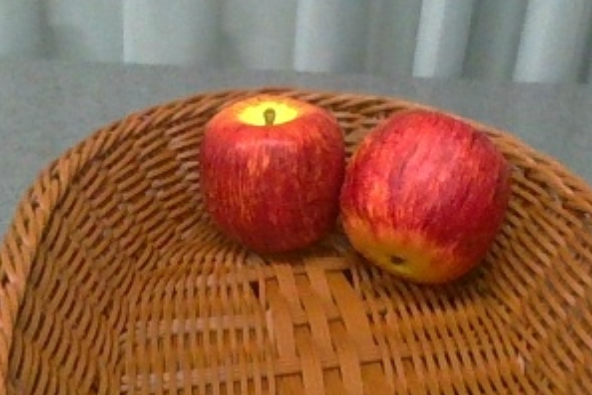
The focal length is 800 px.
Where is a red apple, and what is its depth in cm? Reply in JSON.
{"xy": [272, 150], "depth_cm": 33.9}
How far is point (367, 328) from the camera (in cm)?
33.7
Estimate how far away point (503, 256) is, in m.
0.355
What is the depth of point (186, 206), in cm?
40.1
